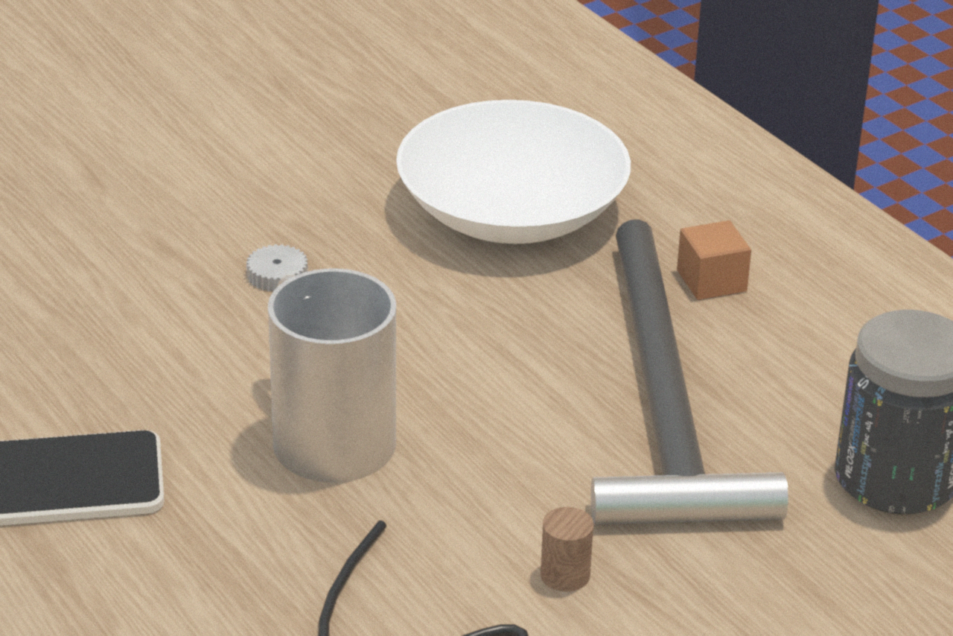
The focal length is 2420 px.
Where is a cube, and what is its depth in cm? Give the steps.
Pixel: (713, 260)
Edge pixels: (708, 224), (720, 295)
Size in the image = sqrt((720 - 708)^2 + (295 - 224)^2) = 72 px
Physical size ≈ 4.7 cm
Distance = focal length * physical size / size in the image = 2420 * 4.7 / 72 = 158.0 cm
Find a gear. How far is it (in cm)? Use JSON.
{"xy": [274, 265], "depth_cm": 157.0}
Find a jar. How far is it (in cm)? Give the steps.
Pixel: (899, 414)
Edge pixels: (893, 310), (893, 513)
Size in the image = 513 - 310 = 203 px
Physical size ≈ 11.7 cm
Distance = focal length * physical size / size in the image = 2420 * 11.7 / 203 = 139.5 cm
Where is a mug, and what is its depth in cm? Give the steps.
Pixel: (333, 378)
Edge pixels: (332, 269), (332, 482)
Size in the image = 482 - 269 = 213 px
Physical size ≈ 12.4 cm
Distance = focal length * physical size / size in the image = 2420 * 12.4 / 213 = 140.9 cm
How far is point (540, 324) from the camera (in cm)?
154.1
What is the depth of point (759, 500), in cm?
137.5
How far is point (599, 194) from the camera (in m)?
1.634
